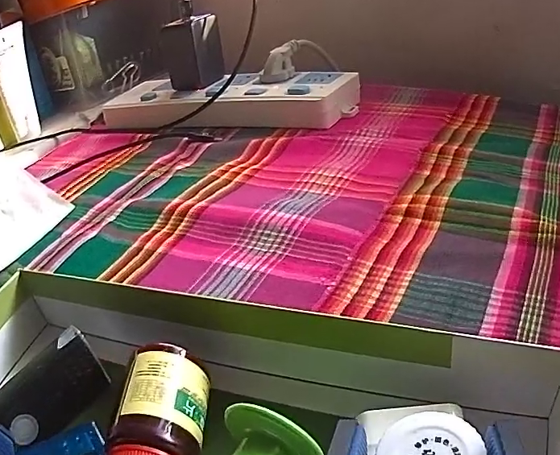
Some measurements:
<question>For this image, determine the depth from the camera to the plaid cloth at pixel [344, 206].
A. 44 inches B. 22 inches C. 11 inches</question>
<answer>C</answer>
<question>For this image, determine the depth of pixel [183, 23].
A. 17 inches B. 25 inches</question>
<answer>A</answer>
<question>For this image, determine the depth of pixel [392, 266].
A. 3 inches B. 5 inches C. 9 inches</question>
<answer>C</answer>
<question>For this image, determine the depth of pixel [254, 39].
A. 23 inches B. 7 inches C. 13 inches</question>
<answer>A</answer>
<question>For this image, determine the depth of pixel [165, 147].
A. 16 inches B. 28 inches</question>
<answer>A</answer>
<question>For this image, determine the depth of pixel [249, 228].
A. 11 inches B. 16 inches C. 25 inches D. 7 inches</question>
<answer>A</answer>
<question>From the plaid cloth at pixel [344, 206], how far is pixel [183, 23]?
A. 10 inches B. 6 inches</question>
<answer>A</answer>
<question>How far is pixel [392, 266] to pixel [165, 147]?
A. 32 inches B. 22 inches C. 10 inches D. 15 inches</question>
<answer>C</answer>
